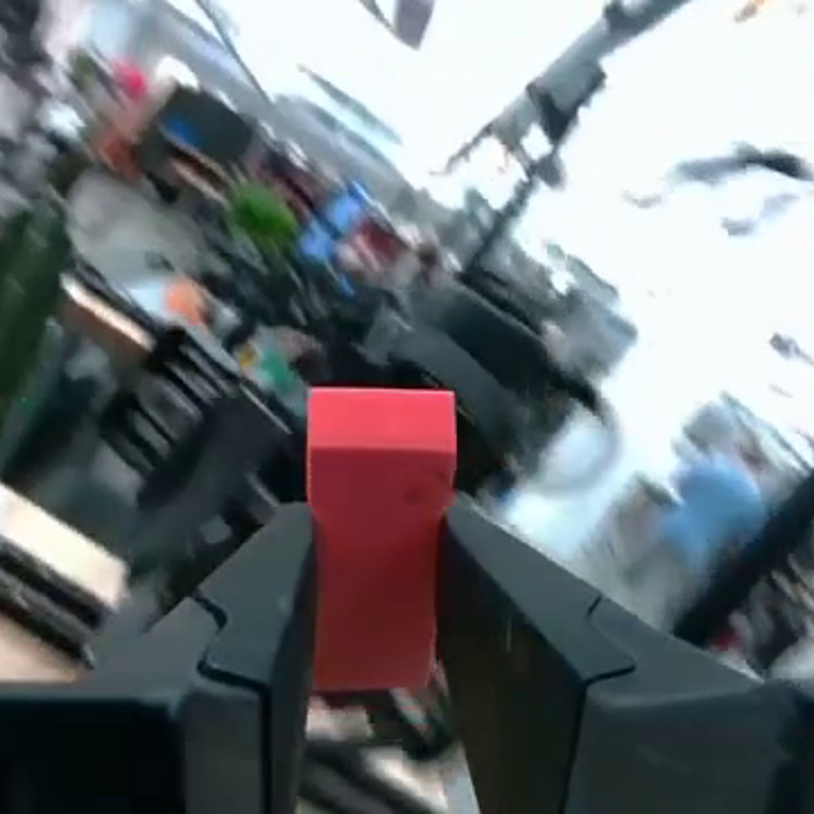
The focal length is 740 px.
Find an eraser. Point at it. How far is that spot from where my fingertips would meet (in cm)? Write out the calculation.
Where the fingertips would meet: pixel (384, 541), depth ≈ 11.0 cm
Eraser: pixel (380, 430), depth ≈ 9.8 cm
Forward = object depth - fingertip depth = 9.8 - 11.0 = -1.2 cm
Right of the fingertips ≈ -0.2 cm
Down from the fingertips ≈ -1.7 cm
Straight-line distance = √(forward² + right² + down²) = √((-1.2)² + (-0.2)² + (-1.7)²) = 2.1 cm
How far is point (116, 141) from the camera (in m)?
5.29
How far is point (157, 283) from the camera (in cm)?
219.3
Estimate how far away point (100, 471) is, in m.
2.66
